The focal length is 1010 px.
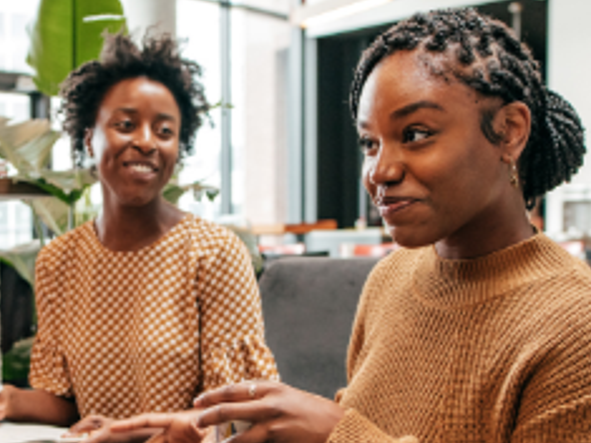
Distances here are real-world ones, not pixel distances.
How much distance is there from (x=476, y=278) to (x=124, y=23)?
1.95 m

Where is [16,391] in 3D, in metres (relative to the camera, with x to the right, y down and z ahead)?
(-0.58, 0.35, 2.02)

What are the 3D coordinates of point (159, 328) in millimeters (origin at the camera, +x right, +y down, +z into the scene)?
(-276, 215, 2017)

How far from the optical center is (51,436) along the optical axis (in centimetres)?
158

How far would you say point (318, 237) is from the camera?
734 cm

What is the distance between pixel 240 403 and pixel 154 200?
1149mm

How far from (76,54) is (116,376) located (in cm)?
120

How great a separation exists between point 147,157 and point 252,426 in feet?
3.75

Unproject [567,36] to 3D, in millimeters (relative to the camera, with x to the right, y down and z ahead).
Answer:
(2410, -1651, 10165)

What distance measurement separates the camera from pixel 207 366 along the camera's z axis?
2022mm

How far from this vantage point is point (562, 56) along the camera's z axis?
33.6ft

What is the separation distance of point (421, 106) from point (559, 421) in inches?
15.2

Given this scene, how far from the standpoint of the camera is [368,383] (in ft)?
4.42

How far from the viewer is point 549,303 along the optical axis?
3.80 feet

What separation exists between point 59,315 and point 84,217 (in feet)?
2.47

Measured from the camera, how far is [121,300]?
2071 millimetres

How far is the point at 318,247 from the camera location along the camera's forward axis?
22.4ft

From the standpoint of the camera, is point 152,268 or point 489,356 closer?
point 489,356

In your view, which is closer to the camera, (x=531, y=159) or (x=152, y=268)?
(x=531, y=159)

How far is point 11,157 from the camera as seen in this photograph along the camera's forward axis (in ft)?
8.79
